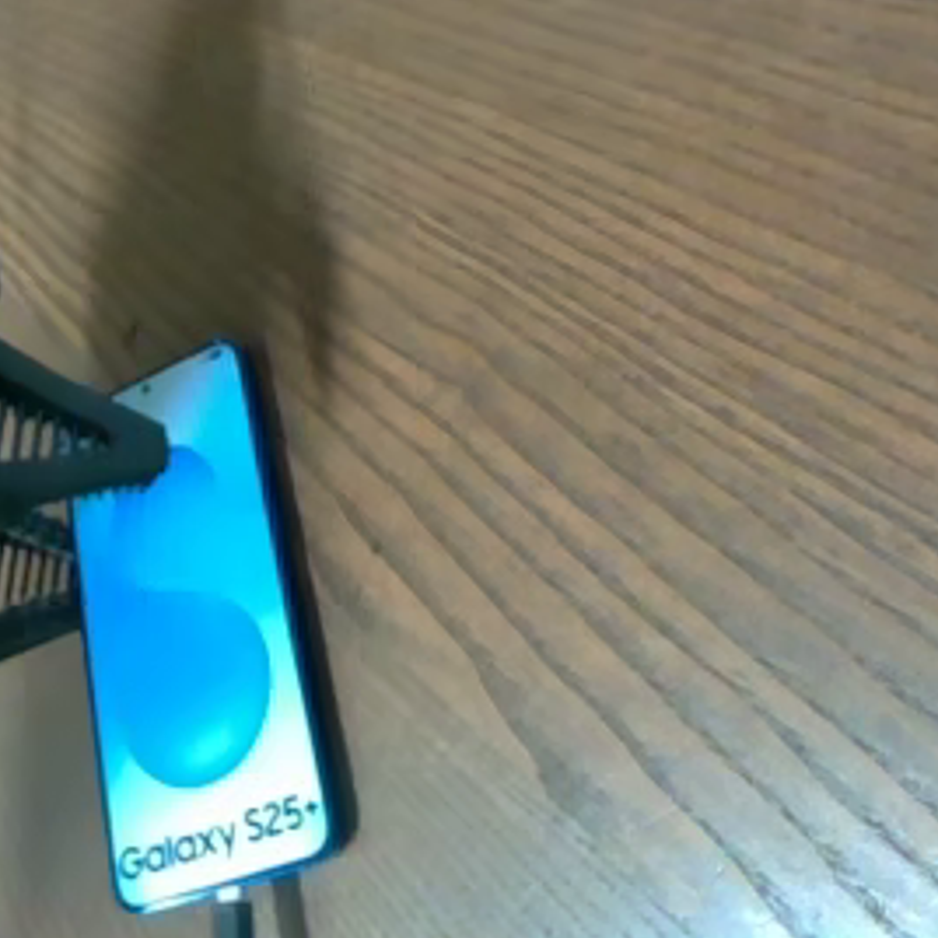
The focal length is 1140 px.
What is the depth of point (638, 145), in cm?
27.4
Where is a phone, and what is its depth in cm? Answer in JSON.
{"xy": [218, 785], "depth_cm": 31.0}
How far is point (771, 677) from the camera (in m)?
0.228
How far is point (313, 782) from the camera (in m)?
0.297
